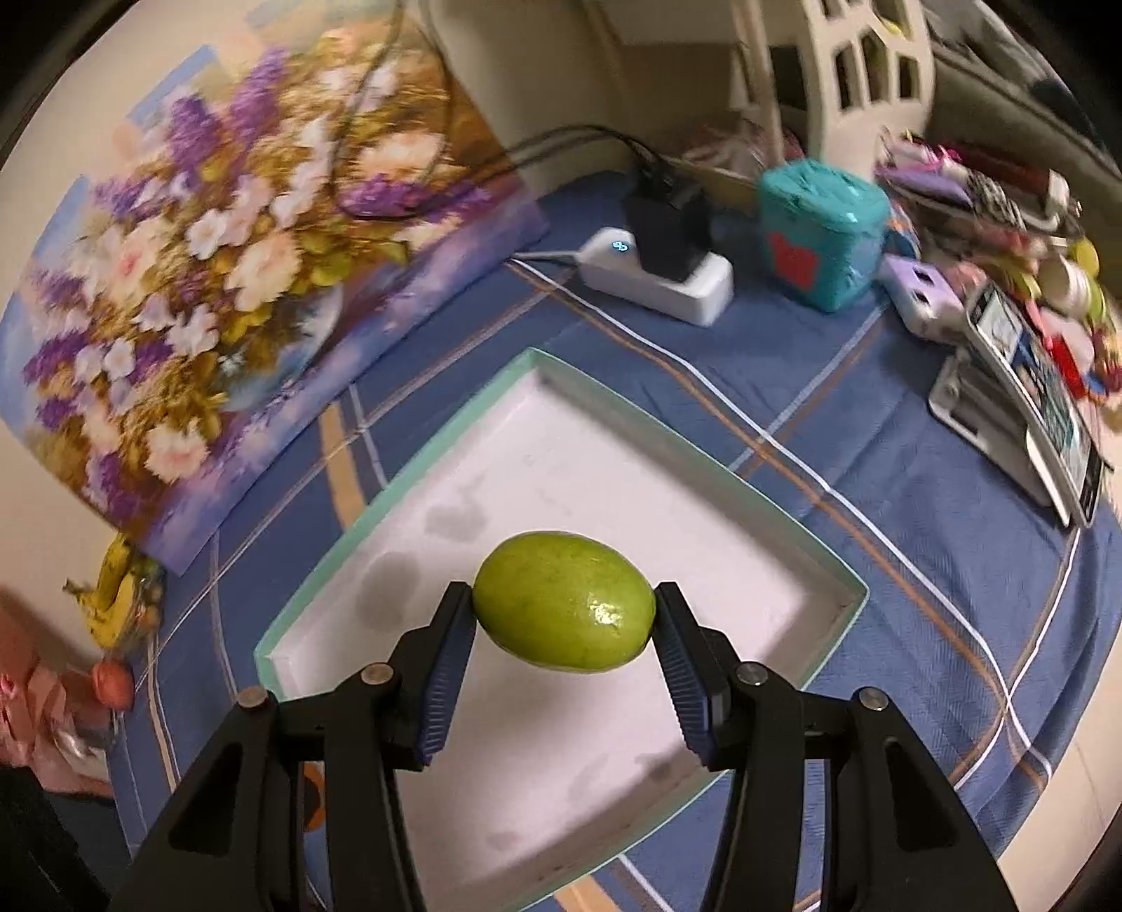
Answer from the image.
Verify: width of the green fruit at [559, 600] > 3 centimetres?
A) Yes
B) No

A) Yes

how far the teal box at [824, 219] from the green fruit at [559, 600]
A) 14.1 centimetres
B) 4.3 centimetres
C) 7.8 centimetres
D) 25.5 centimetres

D) 25.5 centimetres

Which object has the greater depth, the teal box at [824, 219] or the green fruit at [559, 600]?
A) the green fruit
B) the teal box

B) the teal box

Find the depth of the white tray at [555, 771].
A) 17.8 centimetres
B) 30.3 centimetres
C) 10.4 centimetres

A) 17.8 centimetres

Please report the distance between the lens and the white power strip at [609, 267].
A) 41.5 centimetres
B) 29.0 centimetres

B) 29.0 centimetres

